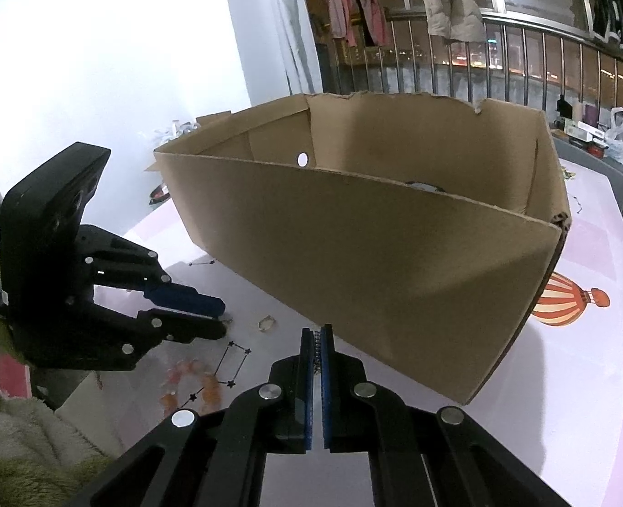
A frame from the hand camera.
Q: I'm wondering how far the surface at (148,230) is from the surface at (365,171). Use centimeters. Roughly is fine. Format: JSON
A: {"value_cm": 32}
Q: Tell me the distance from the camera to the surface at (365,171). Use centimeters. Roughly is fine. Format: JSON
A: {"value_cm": 35}
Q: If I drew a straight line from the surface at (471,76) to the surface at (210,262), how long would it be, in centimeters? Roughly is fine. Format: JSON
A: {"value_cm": 227}
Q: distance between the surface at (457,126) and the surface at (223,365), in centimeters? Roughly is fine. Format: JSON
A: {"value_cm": 29}
